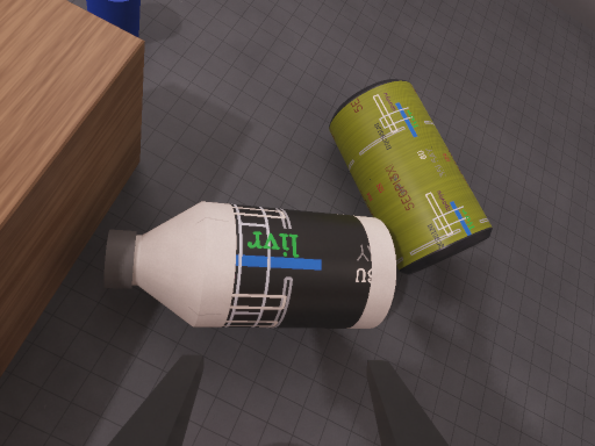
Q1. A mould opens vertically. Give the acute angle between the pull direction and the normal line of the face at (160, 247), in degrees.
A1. 35

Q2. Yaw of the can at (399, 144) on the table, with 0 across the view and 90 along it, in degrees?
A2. 65

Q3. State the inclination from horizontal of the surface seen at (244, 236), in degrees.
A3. 8

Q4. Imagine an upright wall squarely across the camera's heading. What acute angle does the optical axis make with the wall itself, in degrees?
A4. 29

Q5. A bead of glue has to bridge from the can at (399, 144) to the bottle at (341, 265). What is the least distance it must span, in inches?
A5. 0.6

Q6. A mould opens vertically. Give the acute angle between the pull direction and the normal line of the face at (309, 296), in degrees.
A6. 43

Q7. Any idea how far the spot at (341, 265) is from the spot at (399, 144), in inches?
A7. 3.9

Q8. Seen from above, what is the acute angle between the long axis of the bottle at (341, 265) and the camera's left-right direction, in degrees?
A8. 3

